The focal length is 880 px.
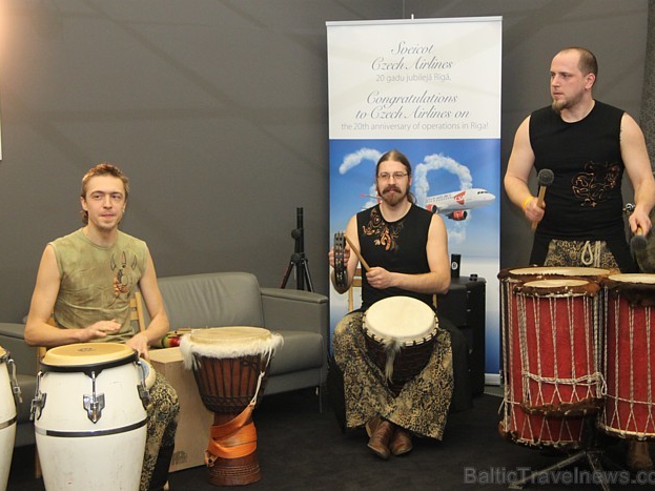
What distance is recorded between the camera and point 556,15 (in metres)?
5.54

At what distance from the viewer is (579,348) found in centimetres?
304

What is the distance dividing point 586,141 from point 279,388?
201cm

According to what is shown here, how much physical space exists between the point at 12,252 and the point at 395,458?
2327 mm

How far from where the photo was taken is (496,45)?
524 cm

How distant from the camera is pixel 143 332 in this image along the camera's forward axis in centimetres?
335

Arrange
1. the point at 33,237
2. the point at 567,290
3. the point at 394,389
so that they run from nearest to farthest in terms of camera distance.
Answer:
the point at 567,290 → the point at 394,389 → the point at 33,237

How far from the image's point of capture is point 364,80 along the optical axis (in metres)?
5.43

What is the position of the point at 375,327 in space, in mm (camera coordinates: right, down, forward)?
(202, 343, 3673)

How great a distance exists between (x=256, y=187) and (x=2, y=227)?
164cm

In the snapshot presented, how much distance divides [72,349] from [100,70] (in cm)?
262

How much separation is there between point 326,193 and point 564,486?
3.05 m

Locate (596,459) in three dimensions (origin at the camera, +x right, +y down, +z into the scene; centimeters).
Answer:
(101, 80, 329)

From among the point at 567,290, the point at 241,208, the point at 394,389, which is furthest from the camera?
the point at 241,208

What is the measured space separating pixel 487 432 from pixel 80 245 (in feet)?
6.97

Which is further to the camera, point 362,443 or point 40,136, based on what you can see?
point 40,136

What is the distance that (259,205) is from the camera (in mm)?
5686

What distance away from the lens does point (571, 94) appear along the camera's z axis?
3.42 m

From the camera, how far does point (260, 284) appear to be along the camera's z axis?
5.80 m

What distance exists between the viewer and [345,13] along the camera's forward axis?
6031 millimetres

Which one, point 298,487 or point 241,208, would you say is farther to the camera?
point 241,208

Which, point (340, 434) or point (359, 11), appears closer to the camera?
point (340, 434)

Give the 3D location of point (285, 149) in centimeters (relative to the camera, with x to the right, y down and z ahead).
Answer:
(-28, -63, 578)
